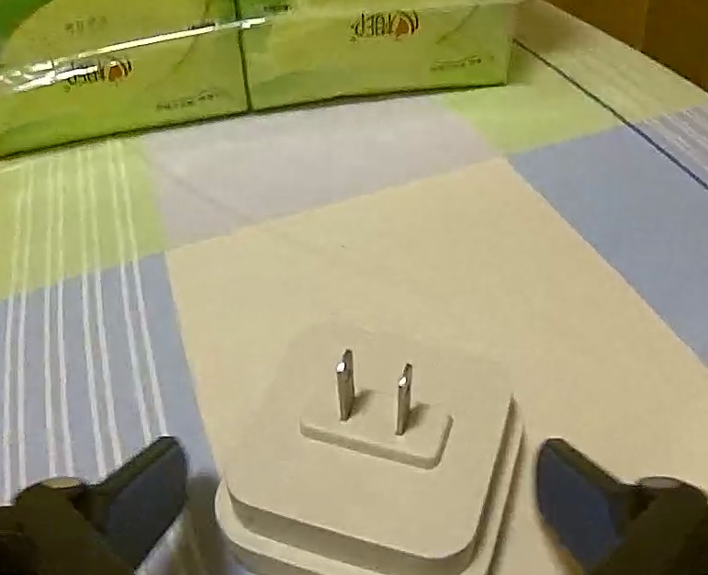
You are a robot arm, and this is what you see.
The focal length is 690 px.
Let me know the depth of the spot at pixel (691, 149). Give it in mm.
289

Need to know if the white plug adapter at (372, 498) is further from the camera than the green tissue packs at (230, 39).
No.

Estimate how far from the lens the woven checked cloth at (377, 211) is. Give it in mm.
256

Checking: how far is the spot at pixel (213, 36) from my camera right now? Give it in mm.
284

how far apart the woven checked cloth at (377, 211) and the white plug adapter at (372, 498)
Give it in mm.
139

